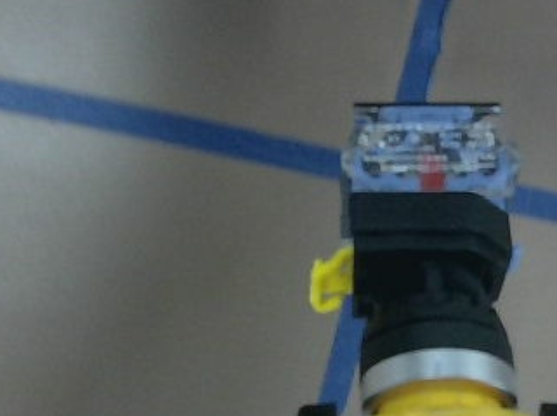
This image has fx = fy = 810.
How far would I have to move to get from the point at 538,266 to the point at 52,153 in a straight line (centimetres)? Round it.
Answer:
16 cm.
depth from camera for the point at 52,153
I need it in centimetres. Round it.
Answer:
26 cm.
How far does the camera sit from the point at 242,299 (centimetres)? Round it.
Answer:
26 cm.
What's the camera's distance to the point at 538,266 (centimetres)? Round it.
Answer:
25 cm.
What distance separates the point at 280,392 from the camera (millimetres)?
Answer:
259 mm.
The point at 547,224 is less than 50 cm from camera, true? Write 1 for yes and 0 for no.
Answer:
1
